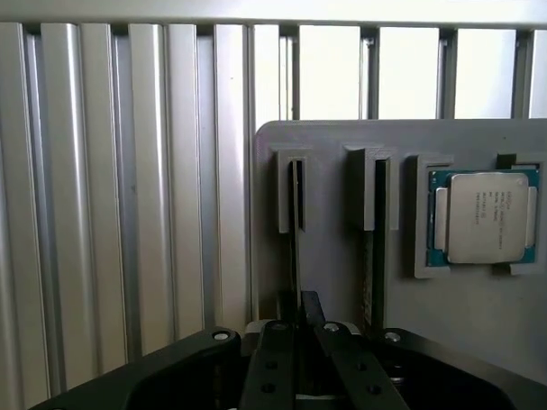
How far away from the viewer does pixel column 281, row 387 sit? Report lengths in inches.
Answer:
3.1 in
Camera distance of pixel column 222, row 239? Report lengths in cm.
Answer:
17.7 cm
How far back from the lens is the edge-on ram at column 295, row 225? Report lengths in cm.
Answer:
14.4 cm
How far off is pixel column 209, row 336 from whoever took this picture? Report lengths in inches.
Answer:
4.1 in
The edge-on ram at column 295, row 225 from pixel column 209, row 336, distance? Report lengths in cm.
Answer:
5.8 cm
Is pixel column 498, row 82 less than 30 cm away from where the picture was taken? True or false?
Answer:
true
